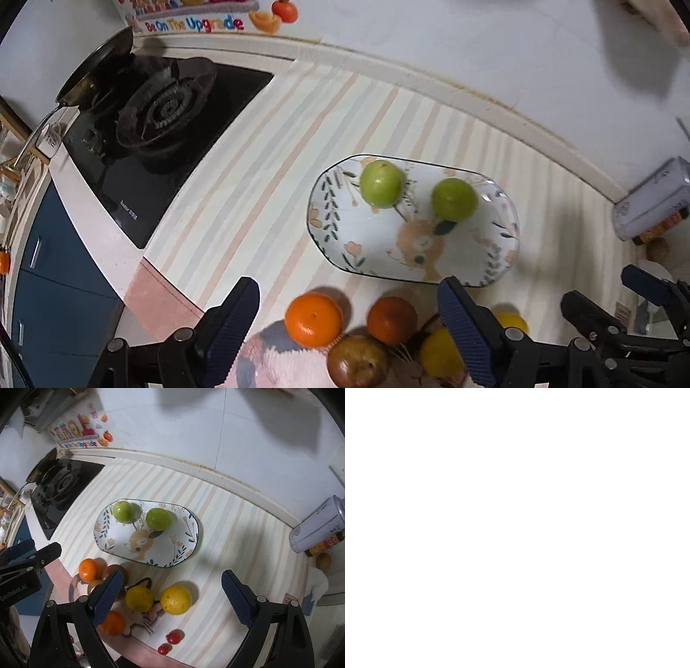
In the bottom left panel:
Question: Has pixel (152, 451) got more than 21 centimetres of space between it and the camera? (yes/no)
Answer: yes

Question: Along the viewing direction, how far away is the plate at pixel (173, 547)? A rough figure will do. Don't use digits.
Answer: thirty-one centimetres

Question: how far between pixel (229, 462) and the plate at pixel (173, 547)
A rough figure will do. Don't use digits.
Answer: twenty-seven centimetres

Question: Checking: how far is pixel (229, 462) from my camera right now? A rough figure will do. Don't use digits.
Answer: twenty-nine centimetres

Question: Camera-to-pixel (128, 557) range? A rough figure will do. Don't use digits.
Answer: twenty-nine centimetres

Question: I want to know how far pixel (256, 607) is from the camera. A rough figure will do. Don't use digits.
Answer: six centimetres

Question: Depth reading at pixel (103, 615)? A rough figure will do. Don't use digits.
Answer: seven centimetres

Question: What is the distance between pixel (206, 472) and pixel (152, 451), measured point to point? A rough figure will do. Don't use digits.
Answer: twenty centimetres

